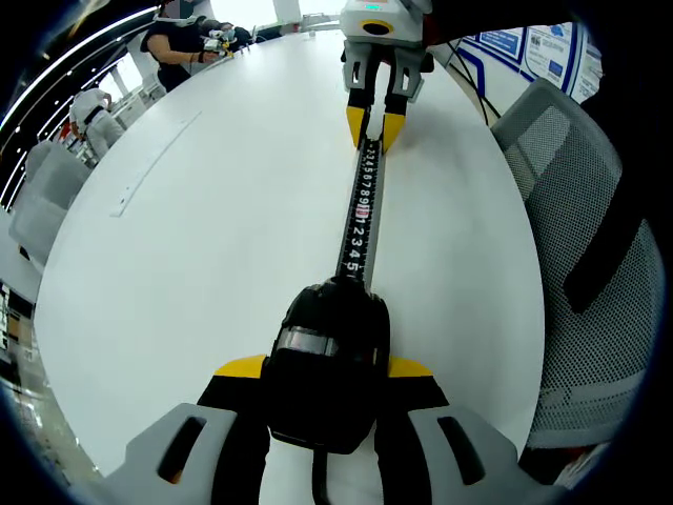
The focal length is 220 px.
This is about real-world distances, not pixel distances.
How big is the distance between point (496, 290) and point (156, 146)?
0.640m

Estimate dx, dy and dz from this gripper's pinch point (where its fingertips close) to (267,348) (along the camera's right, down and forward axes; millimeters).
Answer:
(-52, 10, 37)

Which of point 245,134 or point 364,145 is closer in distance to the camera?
point 364,145

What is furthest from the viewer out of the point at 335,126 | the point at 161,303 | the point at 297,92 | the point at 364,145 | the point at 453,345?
the point at 297,92

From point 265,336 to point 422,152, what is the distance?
25.9cm

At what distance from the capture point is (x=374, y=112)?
282 millimetres

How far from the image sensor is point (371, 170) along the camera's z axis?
8.51 inches

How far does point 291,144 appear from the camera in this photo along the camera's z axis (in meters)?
0.256

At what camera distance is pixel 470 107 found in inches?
11.55

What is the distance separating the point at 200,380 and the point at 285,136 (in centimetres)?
30.0

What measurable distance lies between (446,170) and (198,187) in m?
0.306

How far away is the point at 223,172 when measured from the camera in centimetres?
24.7

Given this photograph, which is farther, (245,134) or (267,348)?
(245,134)

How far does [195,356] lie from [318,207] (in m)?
0.176

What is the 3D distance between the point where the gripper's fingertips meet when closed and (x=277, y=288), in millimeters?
82

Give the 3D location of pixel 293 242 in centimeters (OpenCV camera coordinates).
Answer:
(-3.3, -1.3, 19.1)

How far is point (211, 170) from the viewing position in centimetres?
25.2

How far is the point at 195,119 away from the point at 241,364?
52.6cm

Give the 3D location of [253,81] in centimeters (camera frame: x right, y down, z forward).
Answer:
(-20.5, -46.2, 42.3)

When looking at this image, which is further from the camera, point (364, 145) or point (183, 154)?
point (183, 154)

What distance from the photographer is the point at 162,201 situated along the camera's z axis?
0.242 meters

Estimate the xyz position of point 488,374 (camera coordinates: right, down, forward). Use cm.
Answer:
(12.6, 9.4, 12.7)

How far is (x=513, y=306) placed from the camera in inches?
5.80

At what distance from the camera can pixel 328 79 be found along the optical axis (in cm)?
36.7

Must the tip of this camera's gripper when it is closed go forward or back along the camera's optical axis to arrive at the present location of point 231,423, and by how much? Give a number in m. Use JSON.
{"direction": "back", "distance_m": 0.065}

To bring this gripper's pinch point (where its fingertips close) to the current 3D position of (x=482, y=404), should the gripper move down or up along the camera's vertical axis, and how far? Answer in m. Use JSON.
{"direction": "down", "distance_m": 0.059}

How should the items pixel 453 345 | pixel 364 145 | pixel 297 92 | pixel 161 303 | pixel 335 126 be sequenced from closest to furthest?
1. pixel 453 345
2. pixel 161 303
3. pixel 364 145
4. pixel 335 126
5. pixel 297 92
